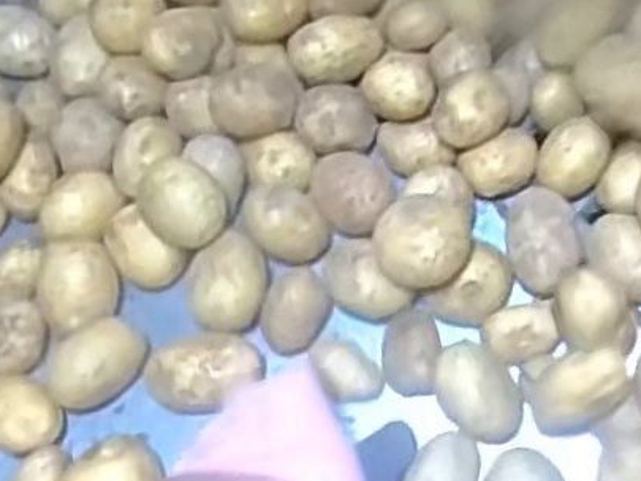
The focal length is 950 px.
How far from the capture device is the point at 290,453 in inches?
15.67

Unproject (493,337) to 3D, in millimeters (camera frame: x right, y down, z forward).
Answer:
(92, 52, 504)

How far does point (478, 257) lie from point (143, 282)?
0.635ft

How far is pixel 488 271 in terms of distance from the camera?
507 millimetres

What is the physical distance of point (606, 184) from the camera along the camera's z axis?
521 mm

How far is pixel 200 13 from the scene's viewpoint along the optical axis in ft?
1.862

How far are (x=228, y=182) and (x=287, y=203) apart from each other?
1.76 inches

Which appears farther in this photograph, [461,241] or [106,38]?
[106,38]

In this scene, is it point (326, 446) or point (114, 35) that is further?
point (114, 35)

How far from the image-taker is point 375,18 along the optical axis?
22.77 inches

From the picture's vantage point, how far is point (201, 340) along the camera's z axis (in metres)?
0.534

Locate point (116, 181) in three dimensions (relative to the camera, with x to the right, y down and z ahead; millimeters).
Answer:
(-120, -35, 580)

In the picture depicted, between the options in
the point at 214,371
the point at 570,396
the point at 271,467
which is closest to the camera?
the point at 271,467

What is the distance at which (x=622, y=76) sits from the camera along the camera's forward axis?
0.446m

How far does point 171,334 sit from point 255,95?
0.514 feet

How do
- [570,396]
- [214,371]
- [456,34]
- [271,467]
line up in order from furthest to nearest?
[456,34]
[214,371]
[570,396]
[271,467]

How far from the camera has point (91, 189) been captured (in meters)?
0.576

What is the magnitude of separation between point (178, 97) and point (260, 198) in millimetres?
95

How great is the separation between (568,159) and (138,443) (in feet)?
0.916

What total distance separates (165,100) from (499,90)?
0.200 m

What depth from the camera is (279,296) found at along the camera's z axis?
20.64 inches

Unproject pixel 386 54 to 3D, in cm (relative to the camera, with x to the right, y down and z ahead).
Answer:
(4.0, -11.1, 57.0)
